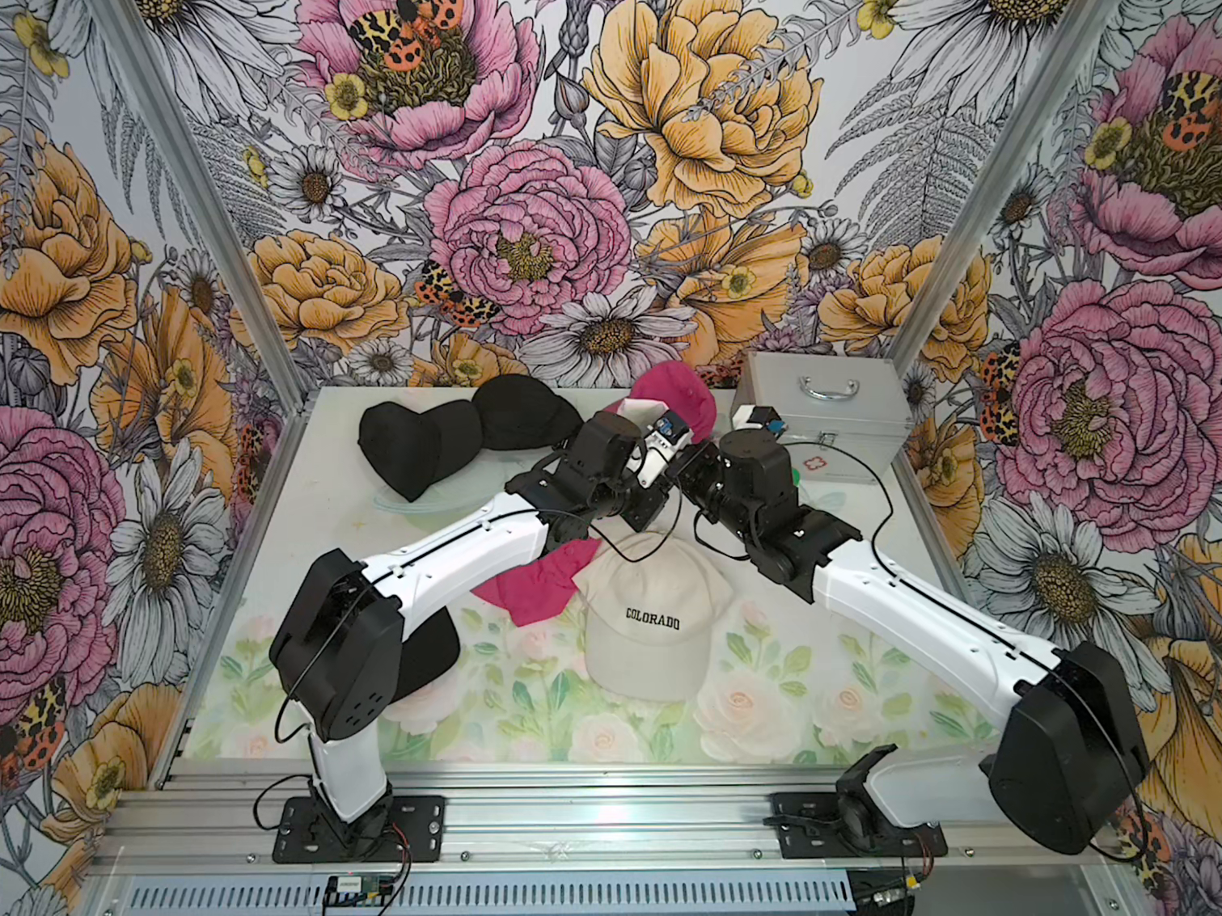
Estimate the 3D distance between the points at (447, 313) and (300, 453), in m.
0.380
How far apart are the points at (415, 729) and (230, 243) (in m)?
0.807
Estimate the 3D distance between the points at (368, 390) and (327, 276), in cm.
26.8
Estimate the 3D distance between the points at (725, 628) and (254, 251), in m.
0.978
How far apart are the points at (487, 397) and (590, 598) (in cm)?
49.0
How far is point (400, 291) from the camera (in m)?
1.095
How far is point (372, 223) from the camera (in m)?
0.994
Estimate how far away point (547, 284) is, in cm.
108.1
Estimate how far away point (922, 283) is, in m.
1.086
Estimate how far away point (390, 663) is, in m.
0.481
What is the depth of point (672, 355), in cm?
121.7
